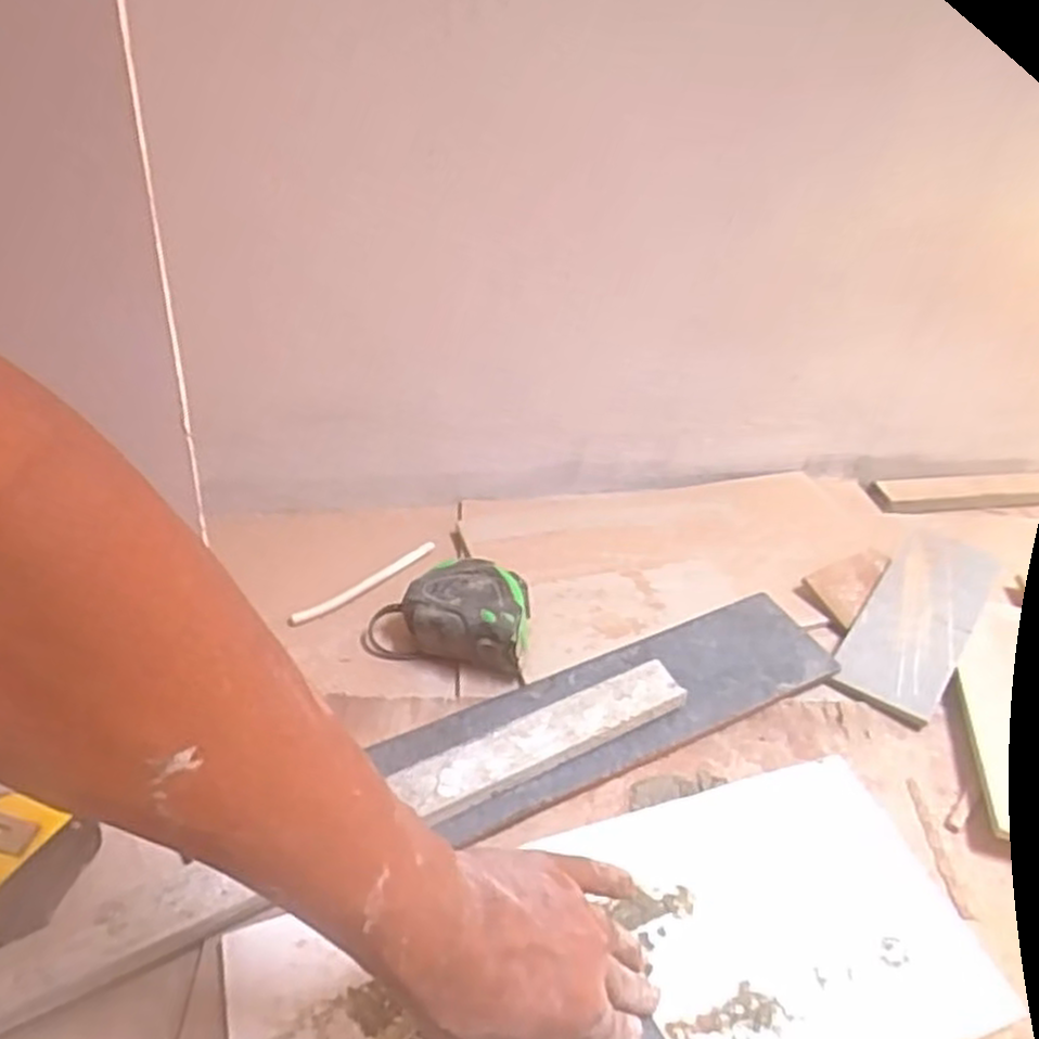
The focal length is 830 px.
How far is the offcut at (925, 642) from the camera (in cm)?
65.0
